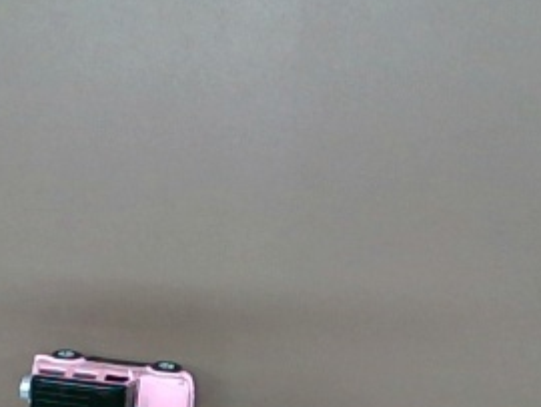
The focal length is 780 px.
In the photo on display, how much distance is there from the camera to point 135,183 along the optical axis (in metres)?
0.59

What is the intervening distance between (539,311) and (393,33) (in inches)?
9.62

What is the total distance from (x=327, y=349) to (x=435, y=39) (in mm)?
248

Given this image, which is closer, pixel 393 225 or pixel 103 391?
pixel 103 391

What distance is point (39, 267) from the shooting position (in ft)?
1.95

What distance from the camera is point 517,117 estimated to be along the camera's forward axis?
606mm

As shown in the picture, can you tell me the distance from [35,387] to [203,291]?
14.8 cm

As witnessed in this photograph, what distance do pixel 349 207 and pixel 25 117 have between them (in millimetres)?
255

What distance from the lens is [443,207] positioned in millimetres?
610

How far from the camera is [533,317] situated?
24.55 inches

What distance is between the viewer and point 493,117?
23.79 inches

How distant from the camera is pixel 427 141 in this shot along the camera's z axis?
23.76 inches

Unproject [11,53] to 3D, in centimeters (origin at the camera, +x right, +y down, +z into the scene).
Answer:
(-19.3, -11.1, 57.6)

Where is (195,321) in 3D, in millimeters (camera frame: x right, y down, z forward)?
(-60, 94, 608)

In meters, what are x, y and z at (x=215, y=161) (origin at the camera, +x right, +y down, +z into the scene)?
(-0.043, -0.031, 0.595)

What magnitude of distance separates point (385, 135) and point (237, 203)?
12.2 cm

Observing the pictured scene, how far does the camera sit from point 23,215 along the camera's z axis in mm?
590

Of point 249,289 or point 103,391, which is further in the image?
point 249,289

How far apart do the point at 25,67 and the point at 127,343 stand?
22.6cm

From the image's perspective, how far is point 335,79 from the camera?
0.59 metres
